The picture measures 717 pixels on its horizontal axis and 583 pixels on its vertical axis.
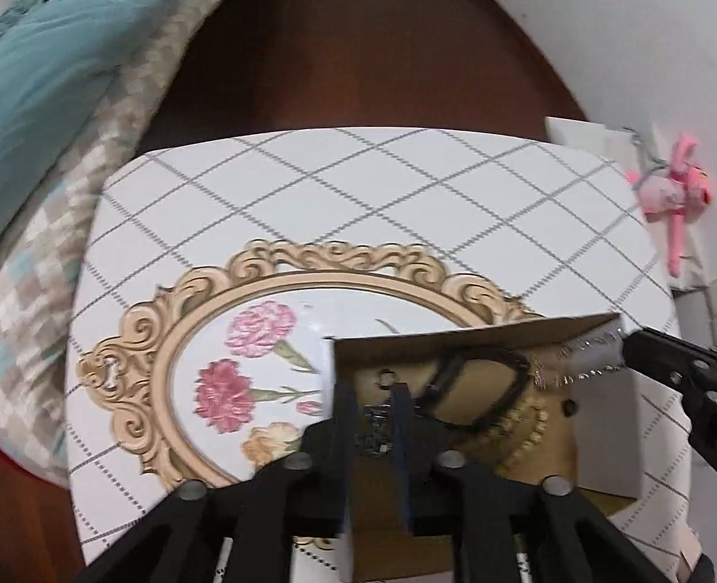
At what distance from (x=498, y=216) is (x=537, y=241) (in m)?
0.040

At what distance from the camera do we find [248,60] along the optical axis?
99.4 centimetres

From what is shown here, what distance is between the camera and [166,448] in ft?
0.649

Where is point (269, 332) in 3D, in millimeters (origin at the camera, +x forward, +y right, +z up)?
(229, -61, -28)

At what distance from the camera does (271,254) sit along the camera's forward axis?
0.815 ft

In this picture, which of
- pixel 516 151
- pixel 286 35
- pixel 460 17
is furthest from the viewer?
pixel 460 17

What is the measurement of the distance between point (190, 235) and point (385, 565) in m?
0.263

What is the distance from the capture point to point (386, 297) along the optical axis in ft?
0.789

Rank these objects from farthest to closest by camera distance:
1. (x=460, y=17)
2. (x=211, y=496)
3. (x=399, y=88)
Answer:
(x=460, y=17)
(x=399, y=88)
(x=211, y=496)

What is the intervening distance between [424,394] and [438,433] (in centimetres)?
10.1

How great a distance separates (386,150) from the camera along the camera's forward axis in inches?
11.23

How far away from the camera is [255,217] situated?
25.9cm

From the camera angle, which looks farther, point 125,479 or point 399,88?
point 399,88

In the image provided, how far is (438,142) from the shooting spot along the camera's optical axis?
11.47 inches

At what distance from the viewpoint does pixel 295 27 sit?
3.546 ft

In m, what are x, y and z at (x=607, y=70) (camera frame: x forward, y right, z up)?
(0.683, 0.753, 0.688)

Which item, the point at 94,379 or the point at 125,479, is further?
the point at 94,379

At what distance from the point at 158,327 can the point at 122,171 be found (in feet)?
0.595

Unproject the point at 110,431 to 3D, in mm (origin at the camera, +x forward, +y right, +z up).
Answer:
(197, -190, -104)

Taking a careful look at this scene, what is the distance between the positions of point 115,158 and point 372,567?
454 mm

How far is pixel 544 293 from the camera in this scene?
246mm

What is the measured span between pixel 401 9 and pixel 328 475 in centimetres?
173.1

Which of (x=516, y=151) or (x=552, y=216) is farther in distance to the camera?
(x=516, y=151)
